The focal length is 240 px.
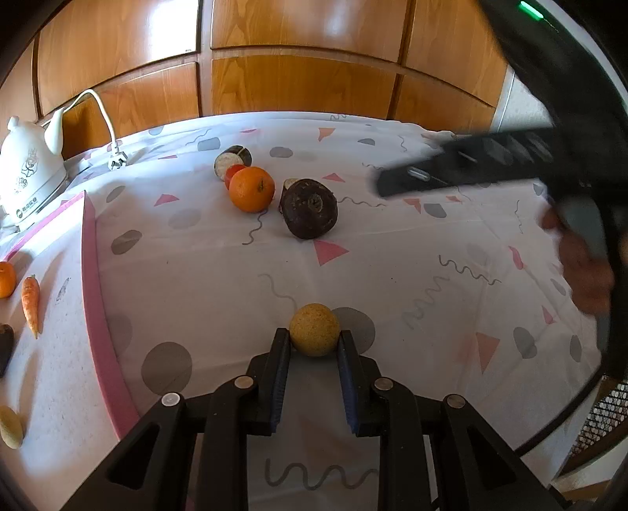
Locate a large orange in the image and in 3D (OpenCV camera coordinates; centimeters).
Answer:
(251, 189), at (-4.7, -6.6, 17.7)

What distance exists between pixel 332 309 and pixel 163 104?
17.59 inches

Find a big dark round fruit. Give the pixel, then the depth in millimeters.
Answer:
[310, 208], 168 millimeters

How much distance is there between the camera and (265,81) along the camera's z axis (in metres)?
0.32

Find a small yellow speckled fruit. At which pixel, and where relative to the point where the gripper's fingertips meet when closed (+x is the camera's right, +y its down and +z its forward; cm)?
[314,329], offset (0.2, -1.0, -2.3)

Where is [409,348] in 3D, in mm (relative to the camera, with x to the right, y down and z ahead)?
(56, 43, 125)

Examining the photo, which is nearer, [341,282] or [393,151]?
[341,282]

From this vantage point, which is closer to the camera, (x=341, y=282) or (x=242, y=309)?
(x=242, y=309)

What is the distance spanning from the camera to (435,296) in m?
0.15

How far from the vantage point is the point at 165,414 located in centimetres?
5.4

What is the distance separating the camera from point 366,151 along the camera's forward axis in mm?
312

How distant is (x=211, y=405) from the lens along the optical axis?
0.198ft

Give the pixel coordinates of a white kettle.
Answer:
[27, 172]

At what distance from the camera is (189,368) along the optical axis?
0.10 metres

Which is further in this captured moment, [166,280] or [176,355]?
[166,280]

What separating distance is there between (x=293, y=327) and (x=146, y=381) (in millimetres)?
84

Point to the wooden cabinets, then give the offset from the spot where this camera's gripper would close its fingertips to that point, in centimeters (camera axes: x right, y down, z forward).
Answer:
(298,78), offset (-2.3, -38.7, 20.0)

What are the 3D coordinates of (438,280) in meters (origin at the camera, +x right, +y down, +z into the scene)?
(0.097, 0.005, 0.167)

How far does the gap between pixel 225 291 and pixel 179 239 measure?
67 mm

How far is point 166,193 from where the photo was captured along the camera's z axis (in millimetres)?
206

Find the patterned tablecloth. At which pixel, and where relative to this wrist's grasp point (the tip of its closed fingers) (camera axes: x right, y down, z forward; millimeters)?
(219,283), offset (-57, -29, 13)

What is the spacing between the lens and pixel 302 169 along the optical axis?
10.27 inches

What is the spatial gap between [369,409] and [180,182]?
264mm
